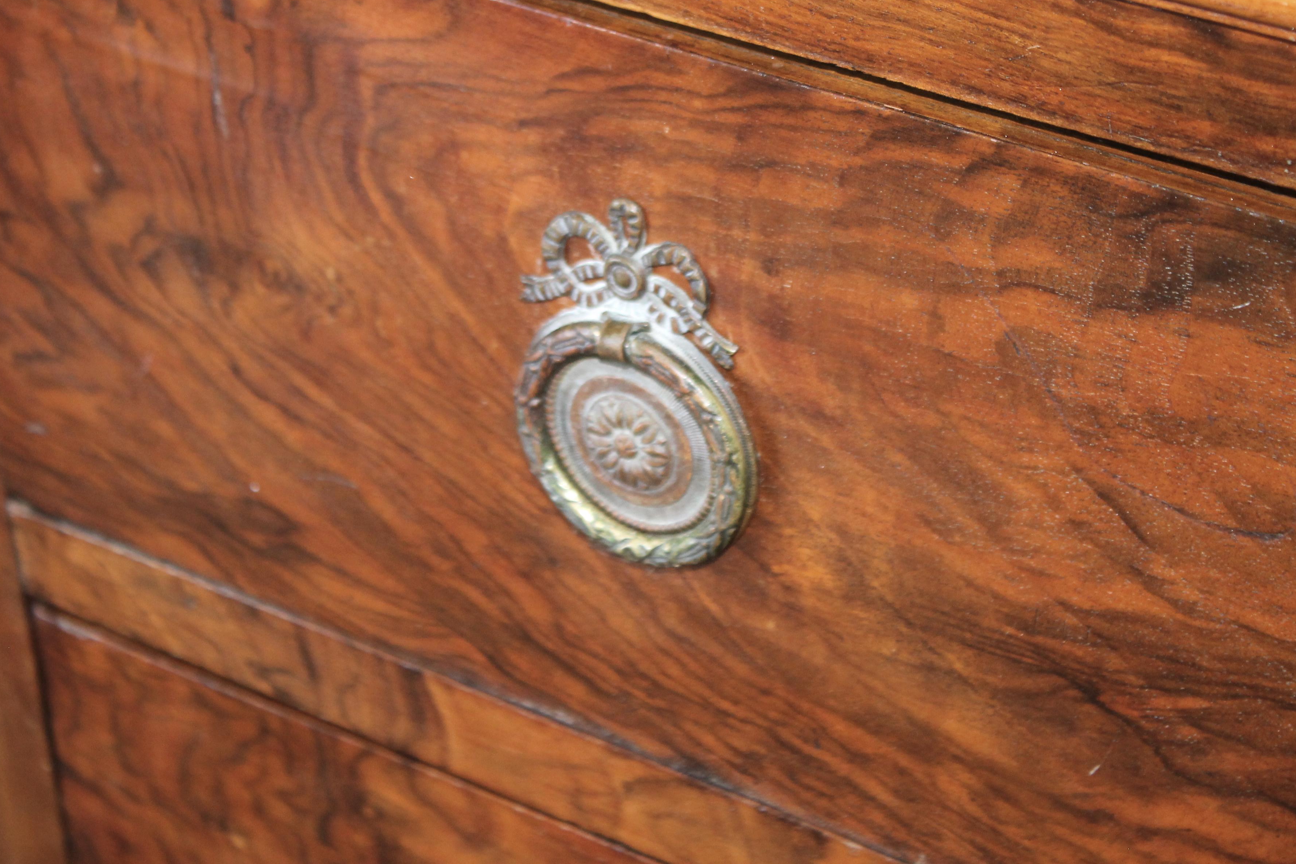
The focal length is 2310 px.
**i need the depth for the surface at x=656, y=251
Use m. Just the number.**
0.495

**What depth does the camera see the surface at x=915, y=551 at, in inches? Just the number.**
19.7

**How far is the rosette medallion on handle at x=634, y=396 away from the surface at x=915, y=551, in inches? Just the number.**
2.8

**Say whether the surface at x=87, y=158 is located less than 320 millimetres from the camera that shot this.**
no

